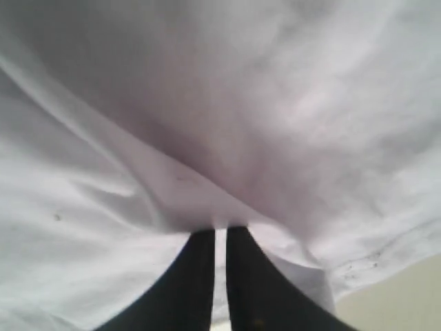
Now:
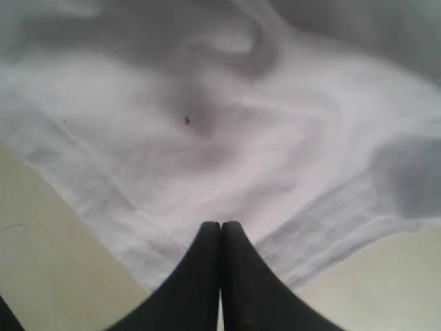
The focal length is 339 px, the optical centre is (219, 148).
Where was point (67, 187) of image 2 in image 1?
out of view
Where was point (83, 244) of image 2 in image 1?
out of view
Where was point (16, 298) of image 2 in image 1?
out of view
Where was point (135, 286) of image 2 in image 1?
out of view
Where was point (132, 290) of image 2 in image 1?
out of view
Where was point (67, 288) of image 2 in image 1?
out of view
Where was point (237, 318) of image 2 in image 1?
on the gripper
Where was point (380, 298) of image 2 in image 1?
out of view
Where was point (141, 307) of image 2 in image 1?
on the gripper
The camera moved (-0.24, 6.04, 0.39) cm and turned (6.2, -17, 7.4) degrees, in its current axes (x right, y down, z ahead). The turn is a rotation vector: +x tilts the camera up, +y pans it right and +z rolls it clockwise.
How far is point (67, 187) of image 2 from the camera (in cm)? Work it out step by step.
In image 1: out of view, so can't triangulate
Estimated depth ≈ 18.7 cm
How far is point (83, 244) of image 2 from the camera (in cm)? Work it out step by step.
In image 1: out of view, so can't triangulate
Estimated depth ≈ 20.1 cm
